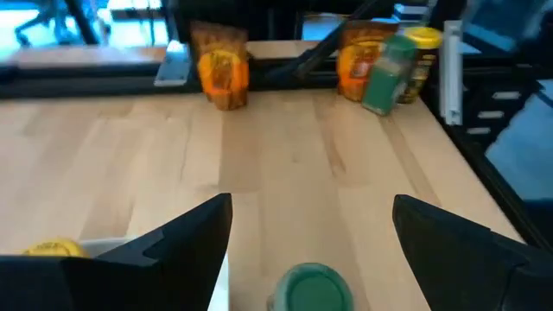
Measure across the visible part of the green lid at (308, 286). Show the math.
Physical size ~ 4.0 cm
Edge pixels: (277, 286), (347, 286)
Apparent size = 347 - 277 = 70 px
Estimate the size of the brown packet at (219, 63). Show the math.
Physical size ~ 11.8 cm
Edge pixels: (218, 24), (222, 108)
Apparent size = sqrt((222 - 218)**2 + (108 - 24)**2) = 84 px
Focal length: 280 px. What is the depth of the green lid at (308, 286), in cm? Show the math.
Distance from the camera = focal length * physical size / apparent size = 280 * 4.0 / 70 = 16.0 cm
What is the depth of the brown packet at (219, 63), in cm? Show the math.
Distance from the camera = focal length * physical size / apparent size = 280 * 11.8 / 84 = 39.3 cm
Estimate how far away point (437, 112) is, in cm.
44.1
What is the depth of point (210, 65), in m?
0.39
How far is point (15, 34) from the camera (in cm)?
233.4
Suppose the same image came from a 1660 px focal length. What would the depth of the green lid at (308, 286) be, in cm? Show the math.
Distance from the camera = focal length * physical size / apparent size = 1660 * 4.0 / 70 = 94.9 cm
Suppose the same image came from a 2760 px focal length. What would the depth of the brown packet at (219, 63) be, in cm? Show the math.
Distance from the camera = focal length * physical size / apparent size = 2760 * 11.8 / 84 = 387.7 cm
